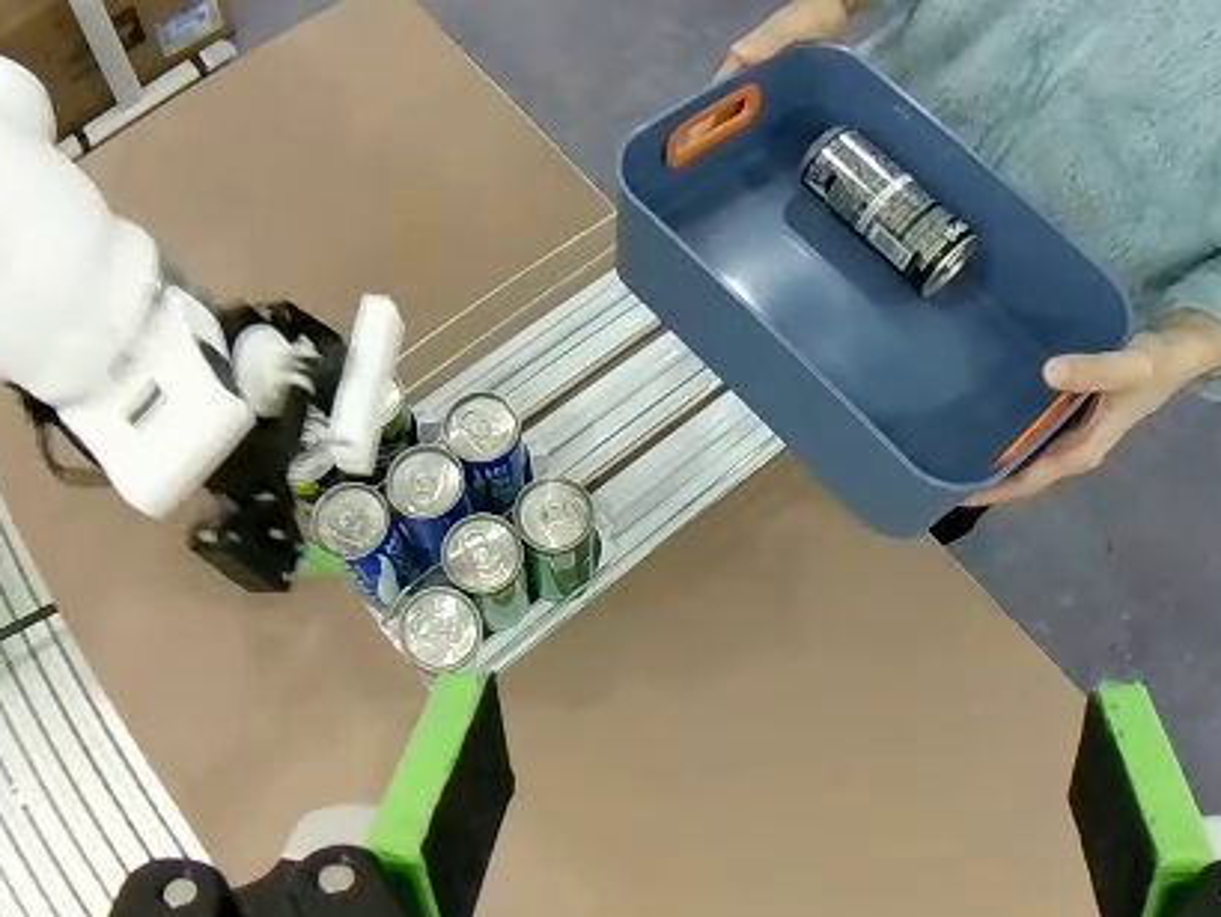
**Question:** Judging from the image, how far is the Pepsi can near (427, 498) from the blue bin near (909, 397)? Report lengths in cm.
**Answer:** 31.5 cm

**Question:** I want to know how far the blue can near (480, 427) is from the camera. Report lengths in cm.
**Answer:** 68.6 cm

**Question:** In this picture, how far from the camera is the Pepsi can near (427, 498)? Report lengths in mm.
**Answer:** 660 mm

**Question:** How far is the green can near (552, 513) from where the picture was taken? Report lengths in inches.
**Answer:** 26.4 in

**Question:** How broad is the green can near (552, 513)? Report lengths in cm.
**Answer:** 4.8 cm

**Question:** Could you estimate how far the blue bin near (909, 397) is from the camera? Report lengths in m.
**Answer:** 0.676 m

